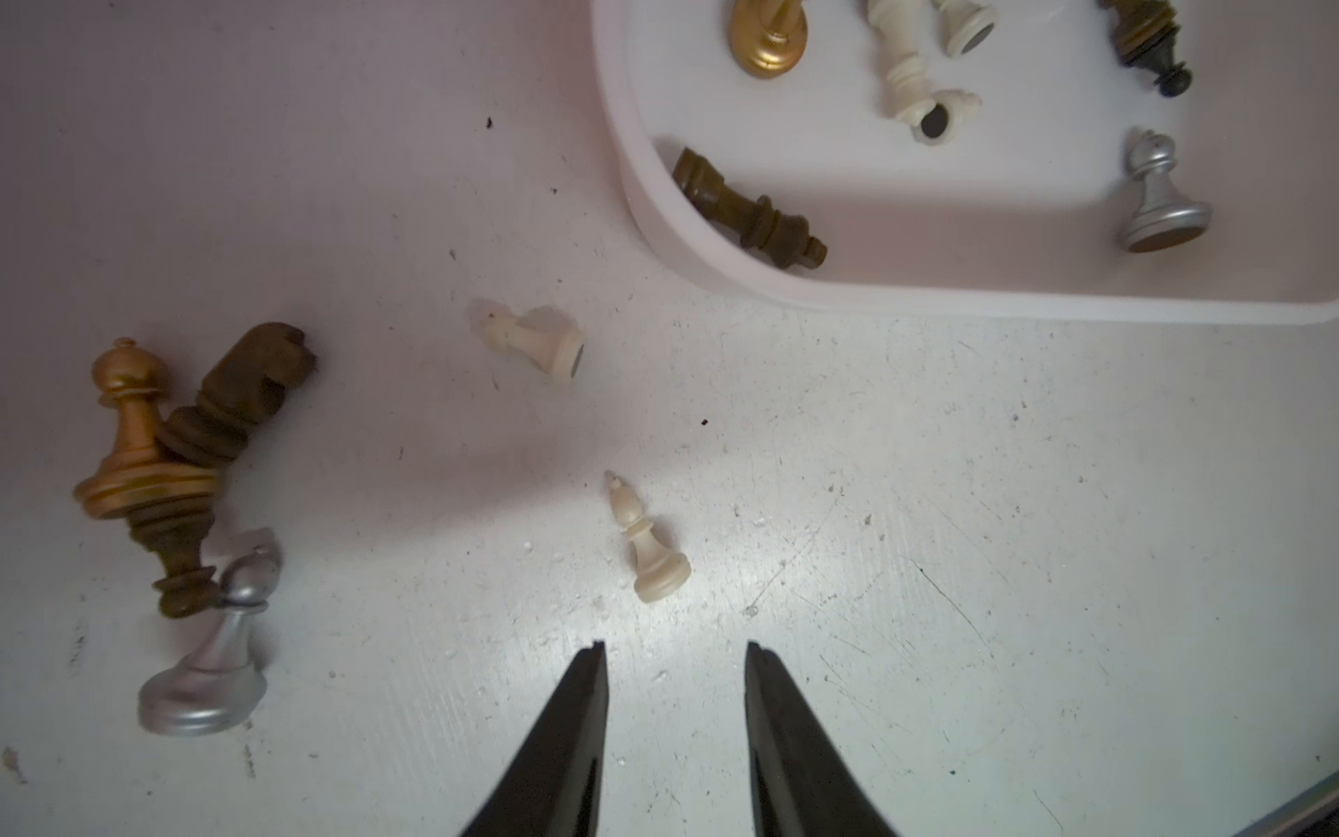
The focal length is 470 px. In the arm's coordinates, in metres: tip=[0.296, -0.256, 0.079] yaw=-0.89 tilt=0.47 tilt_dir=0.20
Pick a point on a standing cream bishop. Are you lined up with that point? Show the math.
Standing cream bishop: at (650, 538)
Going straight down, the gripper lands at: (628, 559)
Gap right in the image ≈ 0.007 m
Gap up in the image ≈ 0.007 m
Image right, in the arm's axes = (cos(yaw), sin(yaw)) = (cos(-0.89), sin(-0.89)) = (0.629, -0.777)
Image up, in the arm's axes = (-sin(yaw), cos(yaw)) = (0.777, 0.629)
Move = gap right * image right + gap up * image up = 0.007 * (0.629, -0.777) + 0.007 * (0.777, 0.629) = (0.010, -0.001) m
New position = tip + move = (0.296, -0.256) + (0.010, -0.001) = (0.306, -0.257) m
Length of the move = sqrt(0.010^2 + (-0.001)^2) = 0.010 m
Lined up (within 0.02 m)? 0.010 < 0.02, so yes
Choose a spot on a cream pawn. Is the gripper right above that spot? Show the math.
Cream pawn: at (531, 340)
Going straight down, the gripper lands at: (628, 559)
Gap right in the image ≈ -0.029 m
Gap up in the image ≈ 0.069 m
Image right, in the arm's axes = (cos(yaw), sin(yaw)) = (cos(-0.89), sin(-0.89)) = (0.629, -0.777)
Image up, in the arm's axes = (-sin(yaw), cos(yaw)) = (0.777, 0.629)
Move = gap right * image right + gap up * image up = -0.029 * (0.629, -0.777) + 0.069 * (0.777, 0.629) = (0.035, 0.066) m
New position = tip + move = (0.296, -0.256) + (0.035, 0.066) = (0.331, -0.190) m
Length of the move = sqrt(0.035^2 + 0.066^2) = 0.075 m
Lined up (within 0.02 m)? 0.075 >= 0.02, so no
